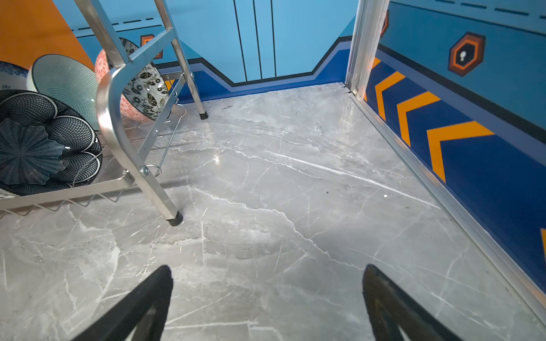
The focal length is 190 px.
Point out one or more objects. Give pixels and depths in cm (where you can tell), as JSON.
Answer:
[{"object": "leaf-patterned bowl", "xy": [141, 88], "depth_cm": 33.5}, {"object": "navy bowl", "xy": [35, 144]}]

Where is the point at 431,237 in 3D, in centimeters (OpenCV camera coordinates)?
(17.1, 6.9, 19.9)

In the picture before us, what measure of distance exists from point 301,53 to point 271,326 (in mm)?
476

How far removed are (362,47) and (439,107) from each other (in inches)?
8.54

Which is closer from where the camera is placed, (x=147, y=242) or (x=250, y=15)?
(x=147, y=242)

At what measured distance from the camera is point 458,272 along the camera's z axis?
17.6 centimetres

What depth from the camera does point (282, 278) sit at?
0.19 metres

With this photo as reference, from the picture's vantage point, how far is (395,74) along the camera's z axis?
0.37 metres

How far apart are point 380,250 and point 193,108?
423 millimetres

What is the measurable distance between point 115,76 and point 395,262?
306 mm

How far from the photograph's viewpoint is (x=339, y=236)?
0.21 metres

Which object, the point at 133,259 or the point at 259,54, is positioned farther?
the point at 259,54

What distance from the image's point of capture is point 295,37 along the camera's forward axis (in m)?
0.42

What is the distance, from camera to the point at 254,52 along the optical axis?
17.11 inches

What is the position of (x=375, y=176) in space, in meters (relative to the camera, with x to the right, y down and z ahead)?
(0.147, 0.013, 0.259)

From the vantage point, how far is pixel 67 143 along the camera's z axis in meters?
0.25

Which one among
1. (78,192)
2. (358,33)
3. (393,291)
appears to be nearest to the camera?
(393,291)

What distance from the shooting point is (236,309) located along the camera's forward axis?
0.567 ft
